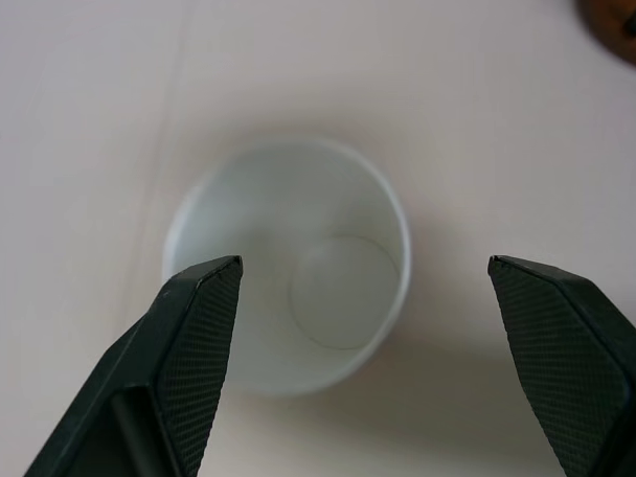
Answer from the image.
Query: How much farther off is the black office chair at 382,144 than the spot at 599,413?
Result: I can't see the black office chair here.
Query: Locate the cup with one point.
Result: 301,257
